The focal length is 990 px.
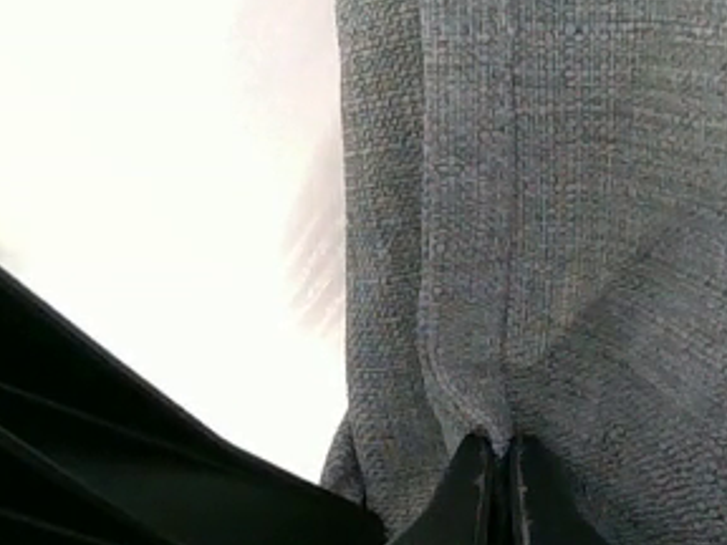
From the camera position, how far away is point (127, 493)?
133 mm

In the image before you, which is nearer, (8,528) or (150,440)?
(8,528)

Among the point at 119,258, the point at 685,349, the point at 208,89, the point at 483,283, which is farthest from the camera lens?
the point at 119,258

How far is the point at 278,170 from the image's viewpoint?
19.8 centimetres

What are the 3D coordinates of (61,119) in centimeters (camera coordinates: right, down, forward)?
(-7.5, -3.8, 26.9)

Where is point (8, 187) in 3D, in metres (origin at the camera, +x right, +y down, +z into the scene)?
(-0.099, -0.023, 0.300)

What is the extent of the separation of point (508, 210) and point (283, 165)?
0.254ft

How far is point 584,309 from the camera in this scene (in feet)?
0.407

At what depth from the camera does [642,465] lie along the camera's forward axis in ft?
0.385

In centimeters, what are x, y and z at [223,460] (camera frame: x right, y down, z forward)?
(-2.0, 2.7, 14.7)

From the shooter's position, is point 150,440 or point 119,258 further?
point 119,258

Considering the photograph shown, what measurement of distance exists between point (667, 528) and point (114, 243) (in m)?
0.174

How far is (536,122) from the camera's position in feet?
0.406

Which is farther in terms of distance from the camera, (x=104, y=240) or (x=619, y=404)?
(x=104, y=240)

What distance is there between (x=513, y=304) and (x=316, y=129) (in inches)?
2.79

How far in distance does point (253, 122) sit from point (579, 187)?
0.096 m

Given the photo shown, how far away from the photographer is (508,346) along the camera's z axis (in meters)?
0.132

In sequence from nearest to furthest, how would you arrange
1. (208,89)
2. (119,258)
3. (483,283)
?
(483,283) → (208,89) → (119,258)

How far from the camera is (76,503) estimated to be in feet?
0.406

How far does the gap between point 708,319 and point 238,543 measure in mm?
69

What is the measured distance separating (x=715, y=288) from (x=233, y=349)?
0.131 metres

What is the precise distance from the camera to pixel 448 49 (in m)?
0.126

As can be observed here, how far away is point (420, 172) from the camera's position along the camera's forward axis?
0.136m
